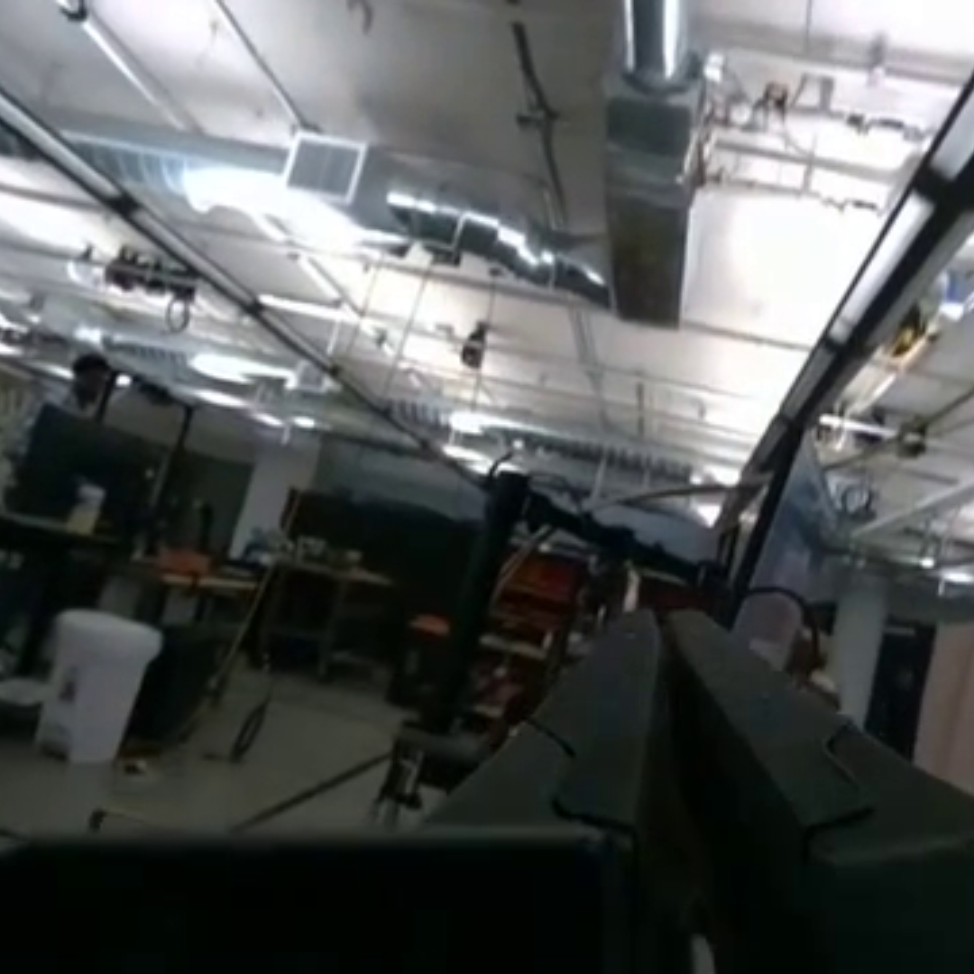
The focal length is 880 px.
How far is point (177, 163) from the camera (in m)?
3.707
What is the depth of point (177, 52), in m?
3.342
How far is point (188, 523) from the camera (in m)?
5.095
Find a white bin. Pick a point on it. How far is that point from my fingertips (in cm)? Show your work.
Where the fingertips would meet: pixel (665, 648), depth ~ 11.0 cm
White bin: pixel (104, 647), depth ~ 376.3 cm
Ahead = object depth - fingertip depth = 376.3 - 11.0 = 365.3 cm
Right of the fingertips ~ -208.4 cm
Down from the fingertips ~ 64.1 cm
Distance = sqrt(ahead**2 + right**2 + down**2) = sqrt(365.3**2 + (-208.4)**2 + 64.1**2) = 425.4 cm
